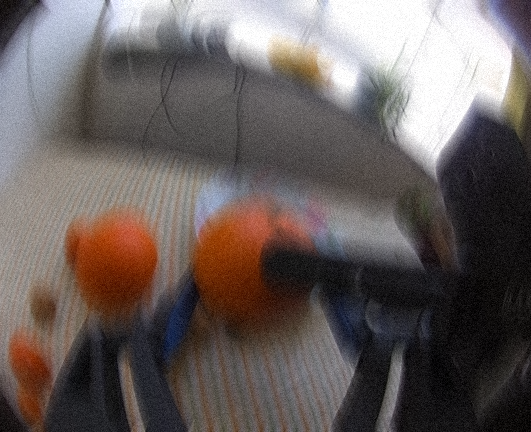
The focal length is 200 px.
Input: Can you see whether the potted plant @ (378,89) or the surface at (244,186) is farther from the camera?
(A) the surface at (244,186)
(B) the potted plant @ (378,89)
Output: (B)
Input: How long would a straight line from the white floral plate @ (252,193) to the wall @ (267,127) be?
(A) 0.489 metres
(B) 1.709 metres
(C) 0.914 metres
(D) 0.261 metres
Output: (D)
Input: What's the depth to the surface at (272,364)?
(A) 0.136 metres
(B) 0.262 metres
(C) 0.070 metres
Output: (A)
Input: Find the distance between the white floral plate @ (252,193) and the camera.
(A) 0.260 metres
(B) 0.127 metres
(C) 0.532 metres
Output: (A)
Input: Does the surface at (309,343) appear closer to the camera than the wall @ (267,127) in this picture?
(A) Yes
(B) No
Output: (A)
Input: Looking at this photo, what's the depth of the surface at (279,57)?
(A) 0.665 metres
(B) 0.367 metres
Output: (B)
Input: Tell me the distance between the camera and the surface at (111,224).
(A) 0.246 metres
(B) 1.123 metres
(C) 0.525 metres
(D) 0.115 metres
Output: (D)
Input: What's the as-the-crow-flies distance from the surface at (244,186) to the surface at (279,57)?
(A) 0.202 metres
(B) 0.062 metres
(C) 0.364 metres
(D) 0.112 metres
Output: (C)
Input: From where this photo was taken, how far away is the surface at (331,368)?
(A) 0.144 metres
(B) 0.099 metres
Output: (A)
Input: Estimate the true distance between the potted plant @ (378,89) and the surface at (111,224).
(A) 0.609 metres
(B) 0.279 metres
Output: (A)
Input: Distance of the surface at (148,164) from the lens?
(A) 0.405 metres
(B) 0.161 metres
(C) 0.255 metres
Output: (C)
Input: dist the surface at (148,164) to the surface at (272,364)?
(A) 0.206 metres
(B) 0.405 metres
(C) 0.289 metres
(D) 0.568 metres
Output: (C)
